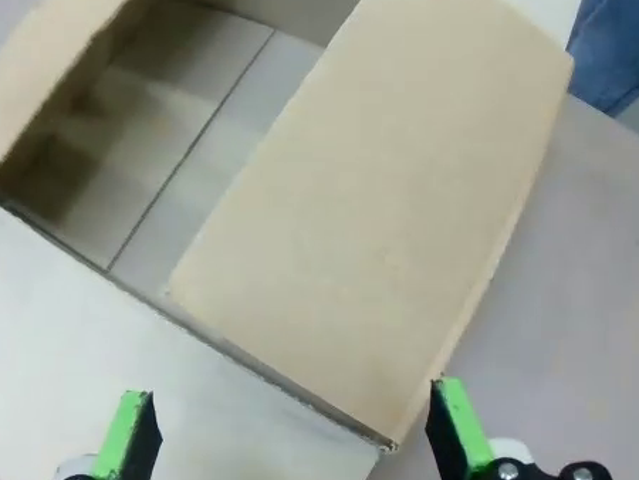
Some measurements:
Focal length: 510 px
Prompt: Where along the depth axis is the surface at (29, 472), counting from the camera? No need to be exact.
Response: About 22 centimeters

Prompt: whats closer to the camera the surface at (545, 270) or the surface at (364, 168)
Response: The surface at (364, 168)

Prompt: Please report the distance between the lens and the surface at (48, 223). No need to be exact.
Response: About 37 centimeters

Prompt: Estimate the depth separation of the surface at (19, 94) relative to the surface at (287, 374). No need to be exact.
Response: About 4 centimeters

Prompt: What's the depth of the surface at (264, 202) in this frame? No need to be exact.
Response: About 22 centimeters

